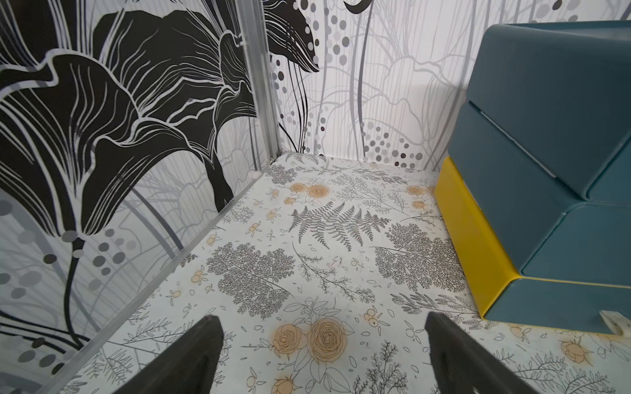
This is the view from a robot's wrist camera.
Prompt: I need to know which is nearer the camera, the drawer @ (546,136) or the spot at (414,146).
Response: drawer @ (546,136)

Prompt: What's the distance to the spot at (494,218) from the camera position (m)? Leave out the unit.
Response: 0.219

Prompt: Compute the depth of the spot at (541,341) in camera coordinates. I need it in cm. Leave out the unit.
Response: 21.2

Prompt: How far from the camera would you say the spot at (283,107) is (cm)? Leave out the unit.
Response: 51.1

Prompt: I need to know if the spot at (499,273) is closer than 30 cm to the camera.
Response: Yes.

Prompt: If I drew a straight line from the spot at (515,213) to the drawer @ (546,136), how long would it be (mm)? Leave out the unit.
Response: 61

